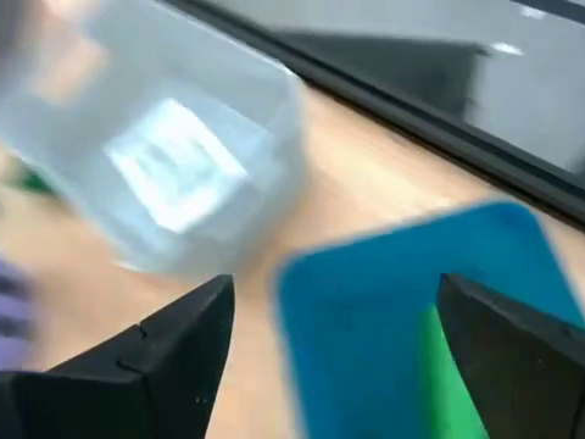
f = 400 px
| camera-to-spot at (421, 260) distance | 223 mm |
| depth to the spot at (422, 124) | 262 mm |
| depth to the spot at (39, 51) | 405 mm |
